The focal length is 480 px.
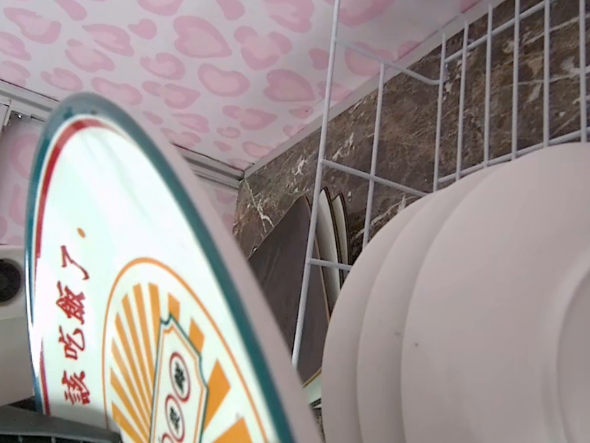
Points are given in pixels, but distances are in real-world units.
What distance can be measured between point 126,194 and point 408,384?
11.4 cm

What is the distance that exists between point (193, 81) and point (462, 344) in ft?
1.939

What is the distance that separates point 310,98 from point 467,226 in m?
0.518

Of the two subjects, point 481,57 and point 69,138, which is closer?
point 69,138

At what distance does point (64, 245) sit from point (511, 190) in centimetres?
17.2

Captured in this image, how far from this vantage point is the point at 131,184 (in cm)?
13.0

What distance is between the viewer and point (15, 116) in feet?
2.459

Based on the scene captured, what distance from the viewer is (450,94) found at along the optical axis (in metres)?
0.455

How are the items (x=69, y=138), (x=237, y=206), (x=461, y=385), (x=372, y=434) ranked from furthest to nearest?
(x=237, y=206), (x=372, y=434), (x=461, y=385), (x=69, y=138)

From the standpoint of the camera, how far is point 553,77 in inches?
14.24

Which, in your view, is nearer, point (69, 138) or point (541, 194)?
point (69, 138)

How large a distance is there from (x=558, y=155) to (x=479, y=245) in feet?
0.189

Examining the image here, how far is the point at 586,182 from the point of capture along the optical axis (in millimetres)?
184

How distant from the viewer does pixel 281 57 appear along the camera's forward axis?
1.979ft

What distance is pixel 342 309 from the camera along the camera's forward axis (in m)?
0.219

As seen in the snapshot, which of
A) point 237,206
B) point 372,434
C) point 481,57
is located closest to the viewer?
point 372,434

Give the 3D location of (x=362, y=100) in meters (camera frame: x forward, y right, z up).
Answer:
(0.590, 0.084, 0.139)

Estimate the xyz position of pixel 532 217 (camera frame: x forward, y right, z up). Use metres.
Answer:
(0.177, 0.089, 0.001)

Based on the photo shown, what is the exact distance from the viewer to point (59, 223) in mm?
171

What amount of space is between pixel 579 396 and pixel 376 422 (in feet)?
0.239

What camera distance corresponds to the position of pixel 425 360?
0.169 metres

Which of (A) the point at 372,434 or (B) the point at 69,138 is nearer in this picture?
(B) the point at 69,138

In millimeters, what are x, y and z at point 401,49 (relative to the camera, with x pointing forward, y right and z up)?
(545, 123, 184)
